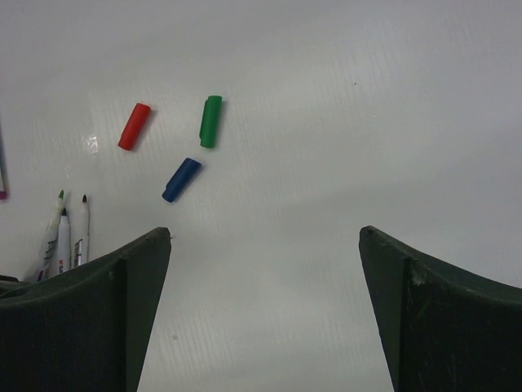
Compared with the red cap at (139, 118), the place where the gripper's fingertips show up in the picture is lower.
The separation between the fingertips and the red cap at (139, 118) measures 180 mm.
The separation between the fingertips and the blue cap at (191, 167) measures 134 mm.
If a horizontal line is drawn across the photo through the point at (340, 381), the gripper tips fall above it.
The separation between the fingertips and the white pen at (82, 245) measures 210 mm.
